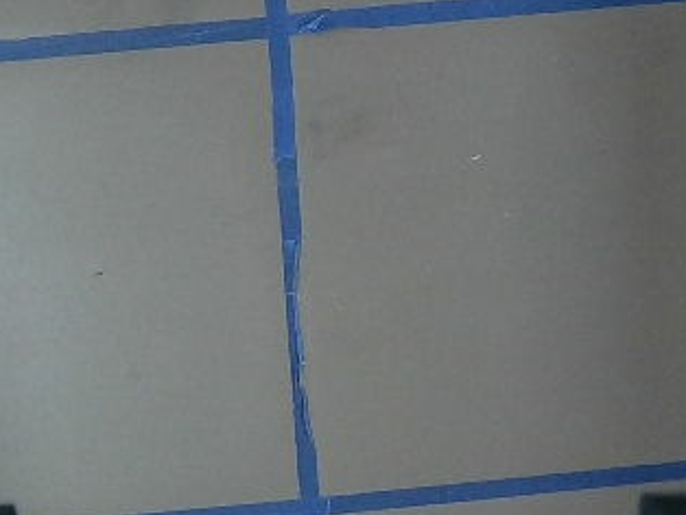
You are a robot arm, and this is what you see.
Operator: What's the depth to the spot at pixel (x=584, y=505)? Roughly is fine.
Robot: Roughly 543 mm.
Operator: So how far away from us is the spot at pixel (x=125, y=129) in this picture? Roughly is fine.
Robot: Roughly 459 mm from the viewpoint.
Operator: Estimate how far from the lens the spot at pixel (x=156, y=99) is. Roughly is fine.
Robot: Around 457 mm.
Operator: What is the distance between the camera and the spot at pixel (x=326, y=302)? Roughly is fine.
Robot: It's 494 mm away.
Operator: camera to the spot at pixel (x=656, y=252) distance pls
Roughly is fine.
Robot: 510 mm.
